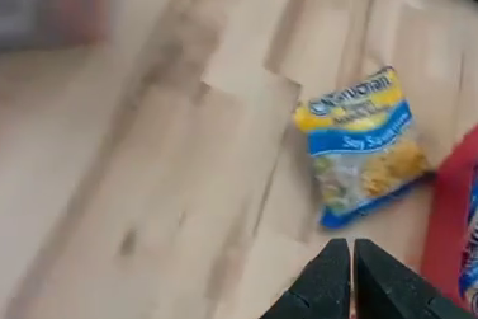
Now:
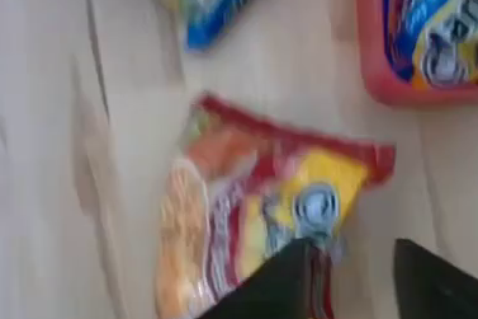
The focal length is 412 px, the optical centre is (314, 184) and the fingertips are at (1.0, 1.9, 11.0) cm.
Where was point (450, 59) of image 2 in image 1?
out of view
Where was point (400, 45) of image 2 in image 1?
[460, 281]
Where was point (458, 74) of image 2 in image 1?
out of view
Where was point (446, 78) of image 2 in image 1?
out of view
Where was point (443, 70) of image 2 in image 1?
out of view
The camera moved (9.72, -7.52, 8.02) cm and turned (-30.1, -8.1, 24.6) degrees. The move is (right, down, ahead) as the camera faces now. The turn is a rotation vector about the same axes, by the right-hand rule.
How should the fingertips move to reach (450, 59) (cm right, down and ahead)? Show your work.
In image 1: out of view, so can't triangulate
Depth ≈ 18.4 cm
Right of the camera = (x - centre x) * depth / focal length = (450 - 314) * 18.4 / 412 = 6.1 cm
Down from the camera = (y - centre y) * depth / focal length = (59 - 184) * 18.4 / 412 = -5.6 cm
Offset = (right, down, depth) - fingertips = (6.1, -5.6, 18.4) - (1.0, 1.9, 11.0) = (5.1, -7.5, 7.4) cm
Would closing now pinch that exact spot? no
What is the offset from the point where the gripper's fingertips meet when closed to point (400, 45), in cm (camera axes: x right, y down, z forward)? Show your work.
In image 1: (460, 281)
Lens distortion: small
Corrected for the turn = (460, 281) rotated by (30.1, 8.1, -24.6) degrees = (521, -30)
Disparity in x = 521 - 400 = 121 px
Pixels from centre = 521 - 314 = 207 px
Depth = (focal length * move right - pixels from centre * move ahead) / disparity = (412 * 9.72 - 207 * 8.02) / 121 = (4004.64 - 1660.14) / 121 = 2344.5 / 121 = 19.4 cm
Right of the camera = (x - centre x) * depth / focal length = (400 - 314) * 19.4 / 412 = 4.0 cm
Down from the camera = (y - centre y) * depth / focal length = (45 - 184) * 19.4 / 412 = -6.5 cm
Offset = (right, down, depth) - fingertips = (4.0, -6.5, 19.4) - (1.0, 1.9, 11.0) = (3.0, -8.4, 8.4) cm
Would closing now pinch that exact spot? no
